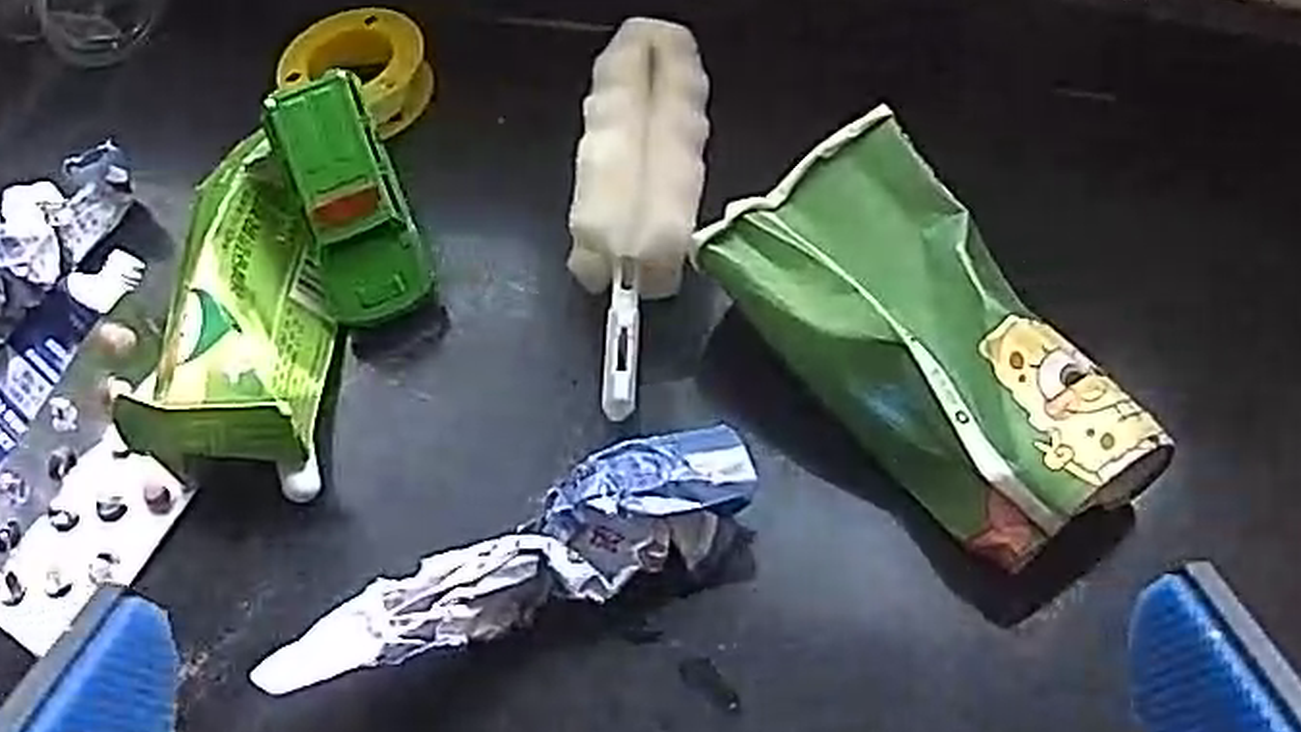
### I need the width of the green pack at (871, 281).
Looks like 6 cm.

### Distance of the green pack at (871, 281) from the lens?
Looks like 32 cm.

